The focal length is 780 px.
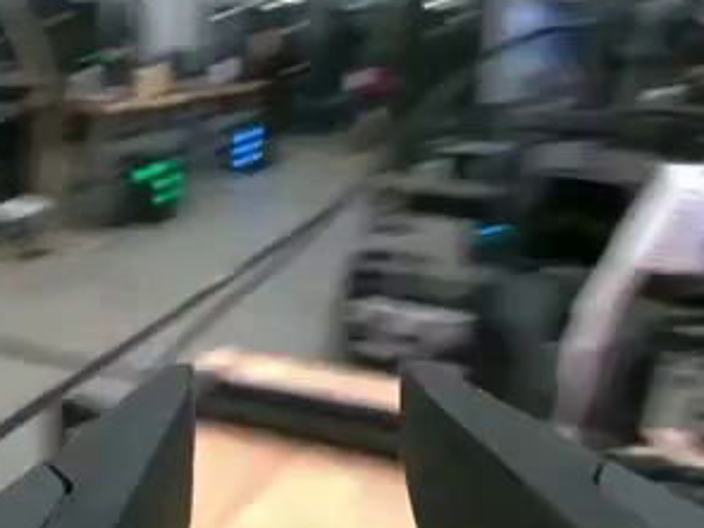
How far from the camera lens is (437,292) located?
14.10 inches

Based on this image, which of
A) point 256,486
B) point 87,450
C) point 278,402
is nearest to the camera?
point 87,450

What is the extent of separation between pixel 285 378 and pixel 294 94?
5.443 meters

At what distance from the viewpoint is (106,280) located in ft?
12.740

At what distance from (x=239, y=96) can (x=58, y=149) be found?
5.837ft

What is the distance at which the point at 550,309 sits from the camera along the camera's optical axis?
1.069ft

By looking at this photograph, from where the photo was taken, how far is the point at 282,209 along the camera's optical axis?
5396mm

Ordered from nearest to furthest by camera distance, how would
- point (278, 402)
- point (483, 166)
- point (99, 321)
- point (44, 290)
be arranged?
1. point (278, 402)
2. point (483, 166)
3. point (99, 321)
4. point (44, 290)

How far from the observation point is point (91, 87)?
4842 millimetres

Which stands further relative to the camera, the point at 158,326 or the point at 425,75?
the point at 158,326

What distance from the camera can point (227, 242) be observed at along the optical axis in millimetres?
4689

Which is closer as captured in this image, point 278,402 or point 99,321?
point 278,402

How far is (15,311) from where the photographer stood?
3322 mm

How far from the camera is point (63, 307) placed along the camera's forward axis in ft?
11.295

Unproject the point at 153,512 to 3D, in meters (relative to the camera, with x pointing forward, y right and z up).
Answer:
(0.074, -0.019, -0.024)

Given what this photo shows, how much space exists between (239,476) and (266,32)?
561.8 cm

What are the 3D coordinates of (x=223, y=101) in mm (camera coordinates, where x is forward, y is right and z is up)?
(5942, -1017, 1267)

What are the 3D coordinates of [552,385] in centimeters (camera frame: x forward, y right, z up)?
(28.0, 6.7, -4.2)

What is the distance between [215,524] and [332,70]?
5.746 m

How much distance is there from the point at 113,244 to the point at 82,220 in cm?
38.3

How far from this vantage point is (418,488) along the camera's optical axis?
0.331 ft

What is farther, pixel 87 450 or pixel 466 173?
pixel 466 173

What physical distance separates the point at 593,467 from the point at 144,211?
5.048 m
